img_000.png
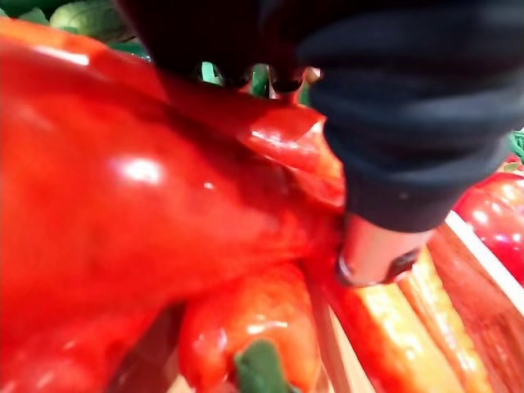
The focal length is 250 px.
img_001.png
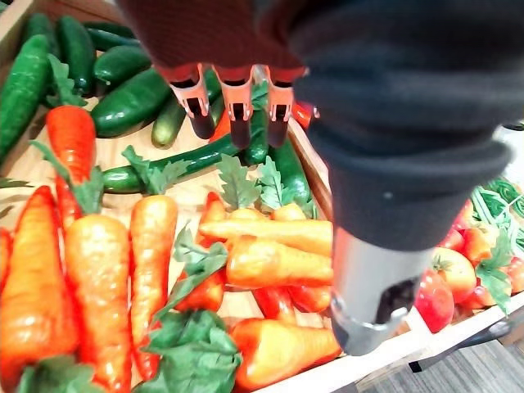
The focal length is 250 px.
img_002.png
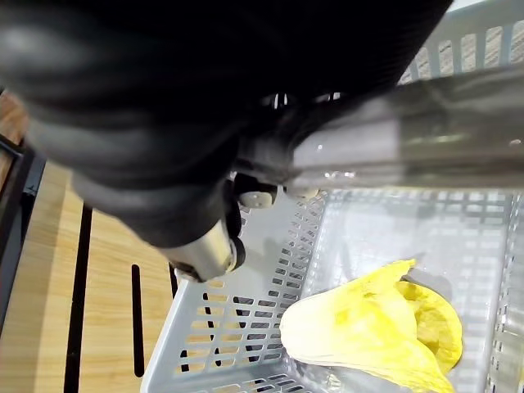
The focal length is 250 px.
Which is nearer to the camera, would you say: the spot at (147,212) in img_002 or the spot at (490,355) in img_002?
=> The spot at (147,212) in img_002
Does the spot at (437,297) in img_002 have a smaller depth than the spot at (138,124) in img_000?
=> Nope
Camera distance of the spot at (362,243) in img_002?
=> Roughly 32.0cm
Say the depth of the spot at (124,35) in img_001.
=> Roughly 44.0cm
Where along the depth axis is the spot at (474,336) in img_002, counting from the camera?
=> Roughly 23.6cm
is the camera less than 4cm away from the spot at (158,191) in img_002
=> Nope
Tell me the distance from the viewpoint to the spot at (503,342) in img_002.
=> Roughly 22.0cm
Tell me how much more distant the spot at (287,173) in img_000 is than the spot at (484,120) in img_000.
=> Roughly 3.8cm
